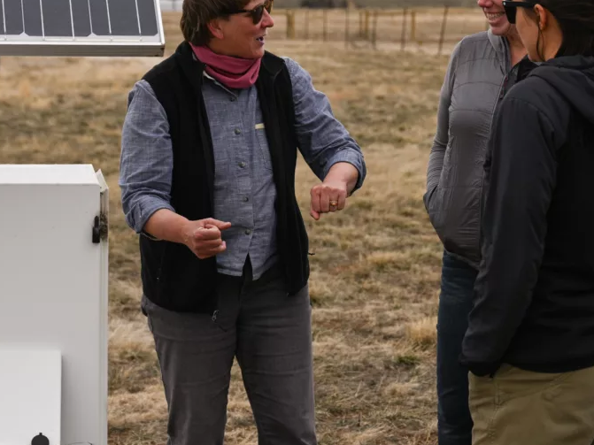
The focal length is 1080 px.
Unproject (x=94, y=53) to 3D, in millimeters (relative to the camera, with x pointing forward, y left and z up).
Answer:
(2806, 525, 439)

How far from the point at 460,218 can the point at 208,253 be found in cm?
70

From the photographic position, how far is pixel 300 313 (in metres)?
2.80

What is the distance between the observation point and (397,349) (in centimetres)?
544

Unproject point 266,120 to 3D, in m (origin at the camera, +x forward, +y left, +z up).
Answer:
(2.71, 0.08, 0.26)

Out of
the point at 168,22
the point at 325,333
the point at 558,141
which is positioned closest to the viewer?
the point at 558,141

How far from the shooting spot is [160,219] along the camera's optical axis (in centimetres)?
250

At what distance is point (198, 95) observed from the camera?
2.63 m

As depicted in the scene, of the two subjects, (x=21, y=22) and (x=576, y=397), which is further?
(x=21, y=22)

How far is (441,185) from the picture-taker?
9.36 ft

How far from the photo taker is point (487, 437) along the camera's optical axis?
213 centimetres

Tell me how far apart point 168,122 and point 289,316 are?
0.59m

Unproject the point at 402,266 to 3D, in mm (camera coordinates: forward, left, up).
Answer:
(7252, -711, -299)

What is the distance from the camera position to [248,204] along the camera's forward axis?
8.75 ft

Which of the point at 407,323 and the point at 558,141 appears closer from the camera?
the point at 558,141

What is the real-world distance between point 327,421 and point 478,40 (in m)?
2.12

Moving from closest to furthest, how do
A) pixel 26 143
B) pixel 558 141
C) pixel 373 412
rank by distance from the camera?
pixel 558 141
pixel 373 412
pixel 26 143

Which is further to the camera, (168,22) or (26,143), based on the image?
(168,22)

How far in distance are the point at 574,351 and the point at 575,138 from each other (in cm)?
41

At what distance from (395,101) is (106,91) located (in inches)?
193

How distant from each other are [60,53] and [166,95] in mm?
302

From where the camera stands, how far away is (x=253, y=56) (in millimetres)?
2649

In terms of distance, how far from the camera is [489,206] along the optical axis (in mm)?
2033
